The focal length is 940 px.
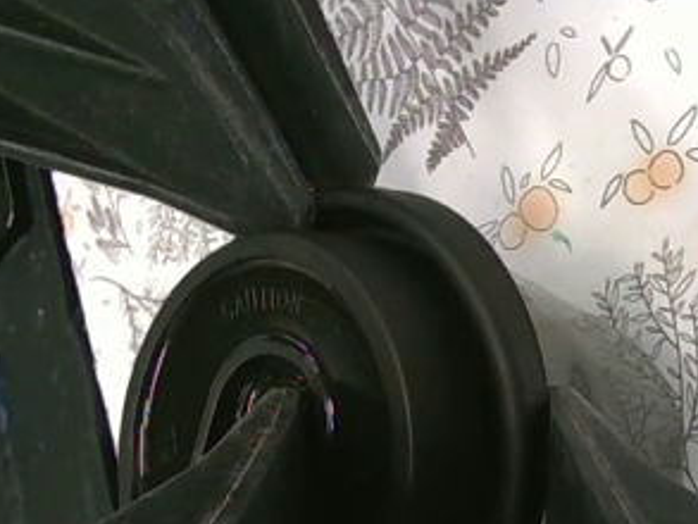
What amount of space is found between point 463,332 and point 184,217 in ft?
0.764

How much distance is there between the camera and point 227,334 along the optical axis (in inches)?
6.26

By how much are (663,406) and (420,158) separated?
106mm

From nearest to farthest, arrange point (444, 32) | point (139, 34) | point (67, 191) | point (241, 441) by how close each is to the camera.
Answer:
1. point (241, 441)
2. point (139, 34)
3. point (444, 32)
4. point (67, 191)

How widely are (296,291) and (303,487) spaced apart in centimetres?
3.8

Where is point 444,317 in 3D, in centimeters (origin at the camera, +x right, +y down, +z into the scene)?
(1.4, 0.8, 13.7)

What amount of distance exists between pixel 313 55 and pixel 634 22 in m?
0.106

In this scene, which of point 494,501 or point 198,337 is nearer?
point 494,501

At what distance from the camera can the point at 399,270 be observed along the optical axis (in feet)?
0.461

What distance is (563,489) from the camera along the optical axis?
0.367 ft

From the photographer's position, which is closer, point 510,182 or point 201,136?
point 201,136

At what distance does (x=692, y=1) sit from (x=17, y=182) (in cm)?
32.5

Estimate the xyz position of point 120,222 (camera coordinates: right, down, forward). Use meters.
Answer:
(-0.090, -0.015, 0.384)

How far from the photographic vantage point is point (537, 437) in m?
0.132

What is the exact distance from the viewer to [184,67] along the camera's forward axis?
151mm

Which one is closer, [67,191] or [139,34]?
[139,34]

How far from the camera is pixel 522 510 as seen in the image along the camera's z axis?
5.14 inches

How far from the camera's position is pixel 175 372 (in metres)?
0.168

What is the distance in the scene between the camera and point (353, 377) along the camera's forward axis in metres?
0.137

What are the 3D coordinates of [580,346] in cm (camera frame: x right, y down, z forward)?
(5.8, 2.1, 23.1)

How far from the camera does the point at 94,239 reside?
0.395 meters

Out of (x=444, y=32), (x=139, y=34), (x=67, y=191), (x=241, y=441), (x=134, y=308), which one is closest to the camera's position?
(x=241, y=441)

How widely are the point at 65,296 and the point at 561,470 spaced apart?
1.077 ft
